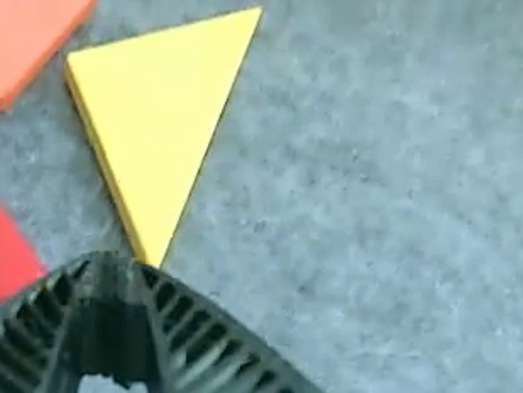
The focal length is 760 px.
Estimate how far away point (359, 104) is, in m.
0.256
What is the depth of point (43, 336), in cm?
10.5
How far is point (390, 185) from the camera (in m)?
0.247
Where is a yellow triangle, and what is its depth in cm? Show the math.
Location: (151, 94)
Edges: (68, 82), (210, 138)
Size in pixels = √((210 - 68)² + (138 - 82)²) = 153 px
Real size ≈ 4.5 cm
Distance = focal length · real size / size in pixels = 760 · 4.5 / 153 = 22.4 cm
